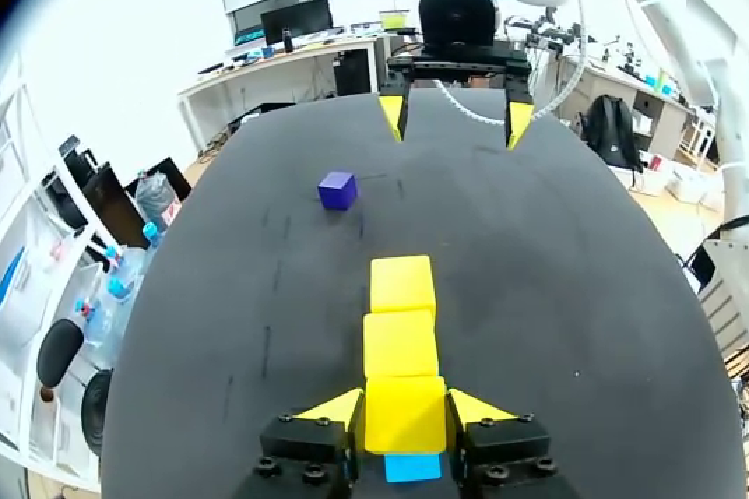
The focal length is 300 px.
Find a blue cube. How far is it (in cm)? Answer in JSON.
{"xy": [414, 468], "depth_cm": 13.9}
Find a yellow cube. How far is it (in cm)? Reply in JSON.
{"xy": [405, 414], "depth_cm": 10.0}
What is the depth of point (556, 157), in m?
0.379
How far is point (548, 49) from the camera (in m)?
1.457
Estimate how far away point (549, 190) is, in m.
0.327
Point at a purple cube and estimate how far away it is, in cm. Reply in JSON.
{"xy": [336, 187], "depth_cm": 29.1}
